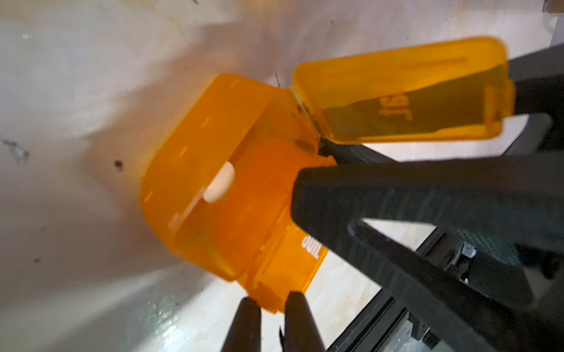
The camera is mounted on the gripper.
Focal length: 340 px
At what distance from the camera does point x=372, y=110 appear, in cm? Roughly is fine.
8 centimetres.
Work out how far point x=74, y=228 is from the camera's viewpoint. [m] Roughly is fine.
0.07 metres.
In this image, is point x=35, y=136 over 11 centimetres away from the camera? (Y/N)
N.
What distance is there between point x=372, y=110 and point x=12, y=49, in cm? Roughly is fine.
7 centimetres.
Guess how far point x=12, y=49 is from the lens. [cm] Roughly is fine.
5 centimetres.
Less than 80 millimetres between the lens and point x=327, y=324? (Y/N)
N.
